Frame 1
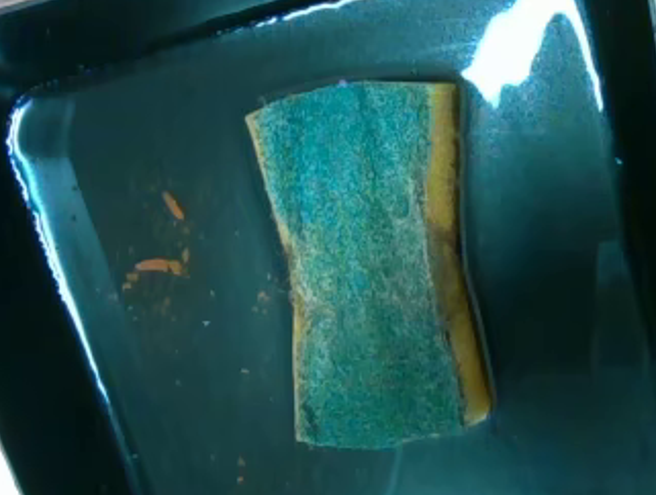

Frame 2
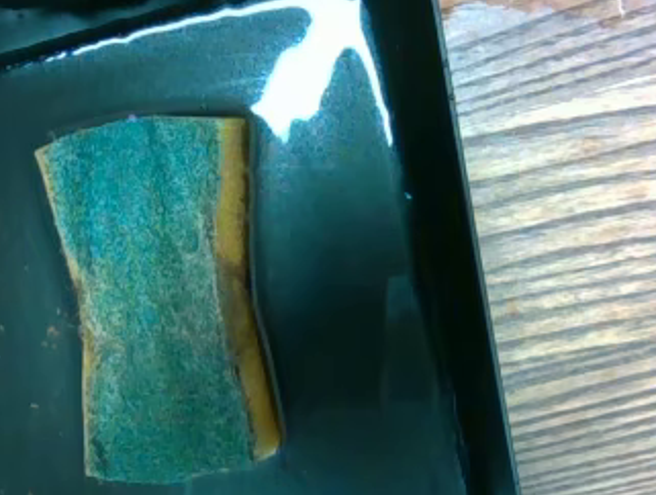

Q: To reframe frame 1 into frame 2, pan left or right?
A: Right.
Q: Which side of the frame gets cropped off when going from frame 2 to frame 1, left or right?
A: Right.
